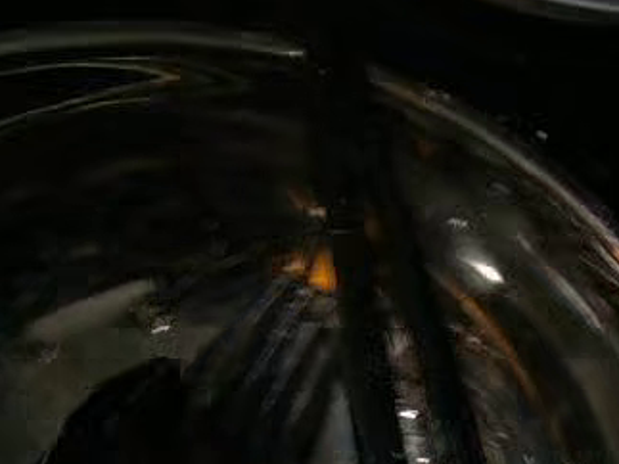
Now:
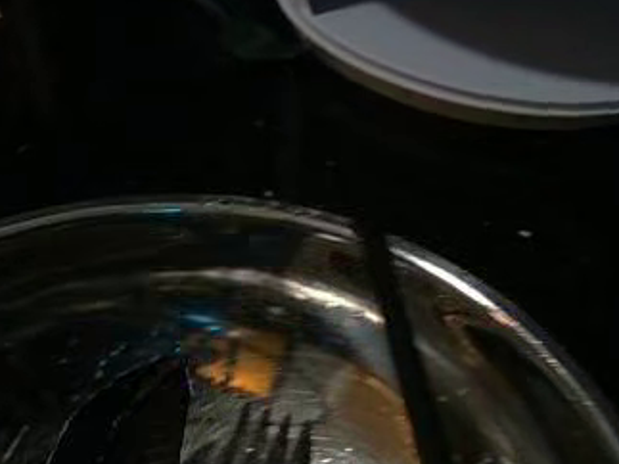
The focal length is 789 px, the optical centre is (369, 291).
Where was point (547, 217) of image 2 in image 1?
[564, 119]
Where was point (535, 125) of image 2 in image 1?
[558, 15]
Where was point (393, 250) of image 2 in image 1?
moved
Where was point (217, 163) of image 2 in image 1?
[207, 14]
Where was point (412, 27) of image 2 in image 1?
out of view
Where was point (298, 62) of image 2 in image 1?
out of view
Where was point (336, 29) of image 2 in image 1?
out of view
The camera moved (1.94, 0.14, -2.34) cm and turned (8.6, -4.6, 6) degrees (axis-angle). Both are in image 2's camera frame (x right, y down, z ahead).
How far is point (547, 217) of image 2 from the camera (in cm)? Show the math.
Same point in image 1: (564, 119)
Lens distortion: small
With the camera's turn undone = (564, 119) rotated by (-8.6, 4.6, -6) degrees = (614, 215)
Parallax in x = 614 - 547 = 67 px
Pixels from centre = 614 - 369 = 245 px
Depth = (focal length × move right - pixels from centre × move ahead) / parallax = (789 × 1.94 - 245 × (-2.34)) / 67 = (1530.66 - (-573.3)) / 67 = 2103.96 / 67 = 31.4 cm
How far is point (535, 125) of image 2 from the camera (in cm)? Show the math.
Same point in image 1: (558, 15)
Lens distortion: small
With the camera's turn undone = (558, 15) rotated by (-8.6, 4.6, -6) degrees = (593, 117)
Parallax in x = 593 - 535 = 58 px
Pixels from centre = 593 - 369 = 224 px
Depth = (focal length × move right - pixels from centre × move ahead) / parallax = (789 × 1.94 - 224 × (-2.34)) / 58 = (1530.66 - (-524.16)) / 58 = 2054.82 / 58 = 35.4 cm
